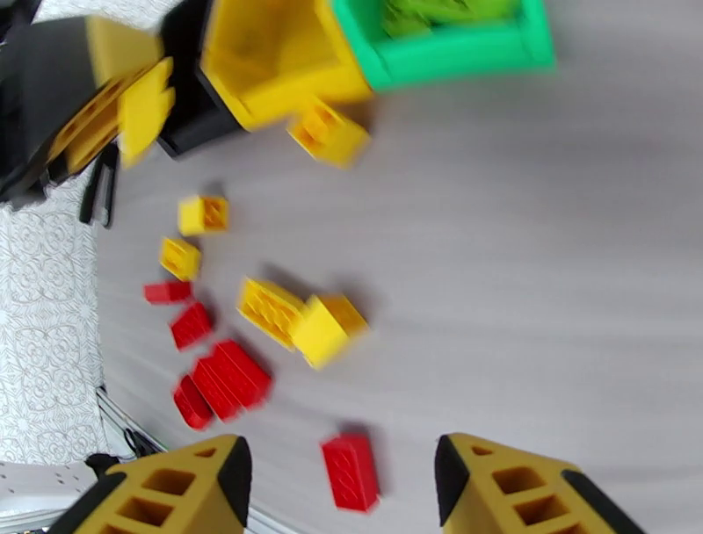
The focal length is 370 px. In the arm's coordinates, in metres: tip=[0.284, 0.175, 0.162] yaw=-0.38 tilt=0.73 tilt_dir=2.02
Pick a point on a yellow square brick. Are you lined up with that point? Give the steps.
Yellow square brick: at (330, 321)
Going straight down, the gripper lands at: (489, 345)
Error right in the picture ≈ -0.096 m
Error up in the picture ≈ 0.013 m
Picture right, in the arm's axes = (cos(yaw), sin(yaw)) = (cos(-0.38), sin(-0.38)) = (0.929, -0.371)
Picture up, in the arm's axes = (-sin(yaw), cos(yaw)) = (0.371, 0.929)
Move = error right × picture right + error up × picture up = -0.096 × (0.929, -0.371) + 0.013 × (0.371, 0.929) = (-0.084, 0.048) m
New position = tip + move = (0.284, 0.175) + (-0.084, 0.048) = (0.200, 0.223) m
Length of the move = √((-0.084)² + 0.048²) = 0.097 m
Lined up (within 0.02 m)? 0.097 ≥ 0.02, so no
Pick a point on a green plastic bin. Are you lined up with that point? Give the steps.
Green plastic bin: at (518, 43)
Going straight down, the gripper lands at: (489, 345)
Error right in the picture ≈ 0.038 m
Error up in the picture ≈ 0.172 m
Picture right, in the arm's axes = (cos(yaw), sin(yaw)) = (cos(-0.38), sin(-0.38)) = (0.929, -0.371)
Picture up, in the arm's axes = (-sin(yaw), cos(yaw)) = (0.371, 0.929)
Move = error right × picture right + error up × picture up = 0.038 × (0.929, -0.371) + 0.172 × (0.371, 0.929) = (0.099, 0.146) m
New position = tip + move = (0.284, 0.175) + (0.099, 0.146) = (0.383, 0.321) m
Length of the move = √(0.099² + 0.146²) = 0.176 m
Lined up (within 0.02 m)? 0.176 ≥ 0.02, so no
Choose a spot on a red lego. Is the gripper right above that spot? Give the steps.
Red lego: at (347, 453)
Going straight down, the gripper lands at: (489, 345)
Error right in the picture ≈ -0.092 m
Error up in the picture ≈ -0.090 m
Picture right, in the arm's axes = (cos(yaw), sin(yaw)) = (cos(-0.38), sin(-0.38)) = (0.929, -0.371)
Picture up, in the arm's axes = (-sin(yaw), cos(yaw)) = (0.371, 0.929)
Move = error right × picture right + error up × picture up = -0.092 × (0.929, -0.371) + (-0.090) × (0.371, 0.929) = (-0.119, -0.049) m
New position = tip + move = (0.284, 0.175) + (-0.119, -0.049) = (0.165, 0.126) m
Length of the move = √((-0.119)² + (-0.049)²) = 0.129 m
Lined up (within 0.02 m)? 0.129 ≥ 0.02, so no
